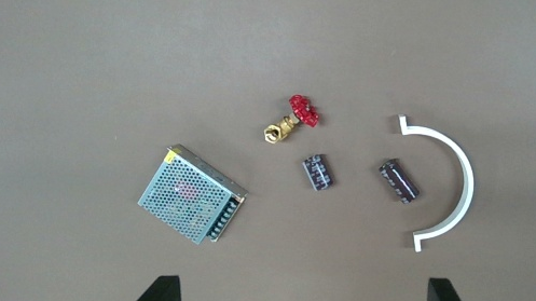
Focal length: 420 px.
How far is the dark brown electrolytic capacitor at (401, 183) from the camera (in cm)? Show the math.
True size ≈ 6.6 cm
Edge pixels: (385, 161), (412, 199)
Size in pixels = √((412 − 385)² + (199 − 161)²) = 47 px
Distance from the camera = focal length × true size ÷ size in pixels = 420 × 6.6 ÷ 47 = 59.0 cm
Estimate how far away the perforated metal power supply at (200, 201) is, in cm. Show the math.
True size ≈ 12.6 cm
Edge pixels: (156, 172), (228, 221)
Size in pixels = √((228 − 156)² + (221 − 172)²) = 87 px
Distance from the camera = focal length × true size ÷ size in pixels = 420 × 12.6 ÷ 87 = 60.8 cm
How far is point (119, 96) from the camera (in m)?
0.63
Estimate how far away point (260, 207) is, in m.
0.64
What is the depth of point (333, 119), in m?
0.61
